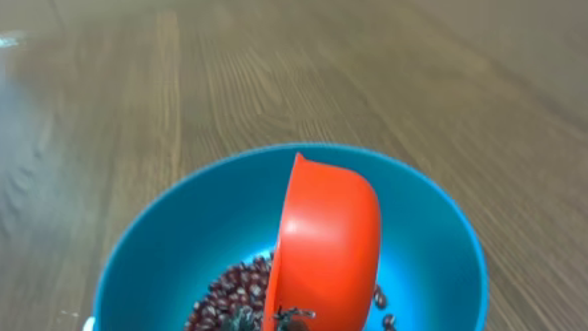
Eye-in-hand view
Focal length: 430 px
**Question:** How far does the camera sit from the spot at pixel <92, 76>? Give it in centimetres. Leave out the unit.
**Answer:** 64.7

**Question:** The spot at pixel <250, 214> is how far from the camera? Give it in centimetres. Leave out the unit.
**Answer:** 26.6

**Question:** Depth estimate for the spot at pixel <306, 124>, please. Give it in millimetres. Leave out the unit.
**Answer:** 466

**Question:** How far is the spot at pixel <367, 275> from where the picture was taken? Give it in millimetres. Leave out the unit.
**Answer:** 125

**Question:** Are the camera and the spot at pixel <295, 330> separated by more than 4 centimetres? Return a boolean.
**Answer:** True

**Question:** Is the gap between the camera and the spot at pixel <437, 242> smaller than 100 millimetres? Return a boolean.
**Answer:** False

